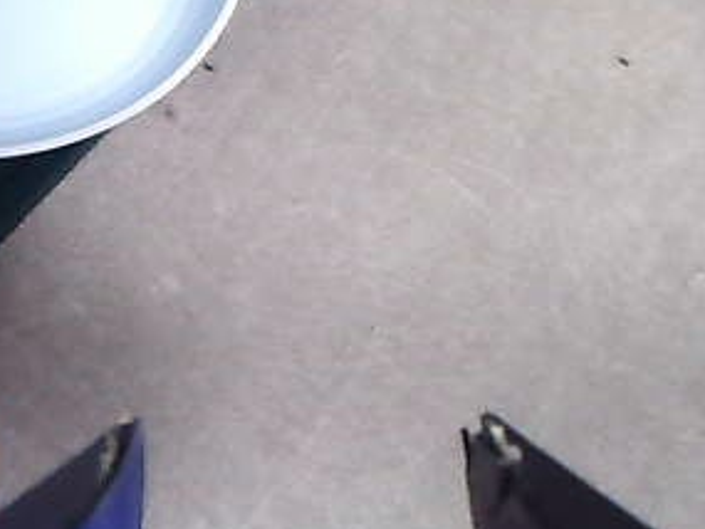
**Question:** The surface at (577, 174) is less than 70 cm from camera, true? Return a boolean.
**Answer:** True

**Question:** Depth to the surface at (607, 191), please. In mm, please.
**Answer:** That's 431 mm.

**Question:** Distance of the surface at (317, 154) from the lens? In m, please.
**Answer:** 0.411 m from the camera.

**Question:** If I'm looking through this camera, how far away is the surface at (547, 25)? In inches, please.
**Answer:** 17.7 in from the camera.

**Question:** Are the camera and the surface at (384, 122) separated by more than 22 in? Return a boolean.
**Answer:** False

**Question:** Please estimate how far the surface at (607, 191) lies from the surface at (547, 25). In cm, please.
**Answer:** 7.3 cm

